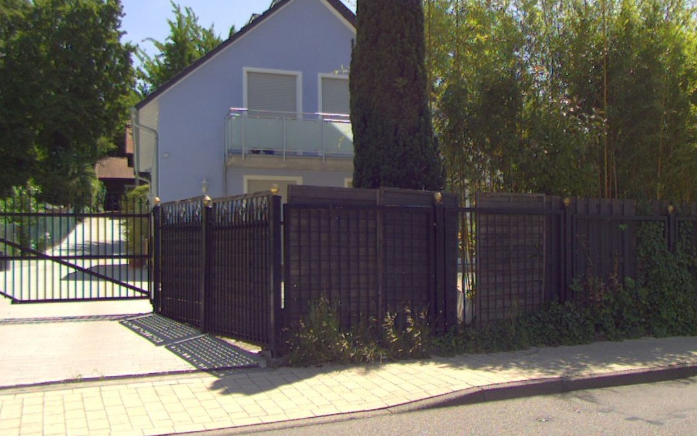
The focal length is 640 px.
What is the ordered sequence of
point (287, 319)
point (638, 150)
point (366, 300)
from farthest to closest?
point (638, 150), point (366, 300), point (287, 319)

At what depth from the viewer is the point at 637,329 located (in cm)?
935

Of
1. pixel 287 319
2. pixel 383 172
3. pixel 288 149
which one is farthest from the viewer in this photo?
pixel 288 149

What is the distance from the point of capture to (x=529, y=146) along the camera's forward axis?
9.06 meters

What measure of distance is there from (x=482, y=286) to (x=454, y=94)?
2.83 meters

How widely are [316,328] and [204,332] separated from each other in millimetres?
1902

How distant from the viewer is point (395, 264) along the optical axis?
796 cm

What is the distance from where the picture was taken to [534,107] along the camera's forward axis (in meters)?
10.7

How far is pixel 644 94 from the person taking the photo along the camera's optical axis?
32.7 feet

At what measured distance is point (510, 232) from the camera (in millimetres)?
8740

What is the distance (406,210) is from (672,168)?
15.8 ft

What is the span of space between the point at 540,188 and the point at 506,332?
2379 millimetres

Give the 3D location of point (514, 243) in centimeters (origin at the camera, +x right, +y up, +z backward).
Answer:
(229, -35, -877)

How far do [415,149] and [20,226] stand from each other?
22669 millimetres

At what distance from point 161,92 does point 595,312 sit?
1205 centimetres

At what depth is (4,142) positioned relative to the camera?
152 feet

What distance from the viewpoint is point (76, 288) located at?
39.7ft

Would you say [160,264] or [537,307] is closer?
[537,307]

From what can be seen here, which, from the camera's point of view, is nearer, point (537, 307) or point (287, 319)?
point (287, 319)

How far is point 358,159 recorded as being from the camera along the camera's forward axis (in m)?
8.95

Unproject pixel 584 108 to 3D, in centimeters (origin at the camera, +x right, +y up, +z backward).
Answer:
(355, 157, -960)

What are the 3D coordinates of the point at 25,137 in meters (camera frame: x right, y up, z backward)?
(-23.64, 5.62, -47.18)

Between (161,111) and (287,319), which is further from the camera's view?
(161,111)
